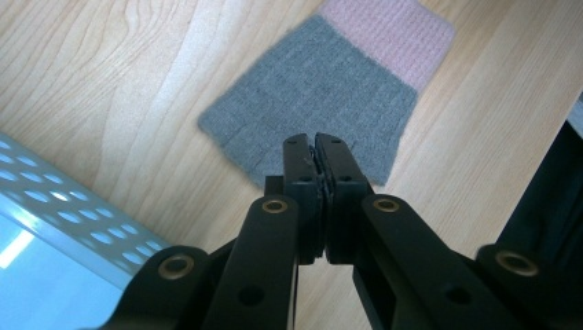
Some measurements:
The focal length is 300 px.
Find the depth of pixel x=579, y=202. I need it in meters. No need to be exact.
0.22 m

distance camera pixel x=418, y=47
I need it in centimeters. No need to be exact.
20 cm

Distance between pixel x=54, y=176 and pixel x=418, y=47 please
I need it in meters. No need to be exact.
0.23 m

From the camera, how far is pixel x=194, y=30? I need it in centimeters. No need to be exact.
18 cm

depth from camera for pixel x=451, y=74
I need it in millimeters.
206 mm

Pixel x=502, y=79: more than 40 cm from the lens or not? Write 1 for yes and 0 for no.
0

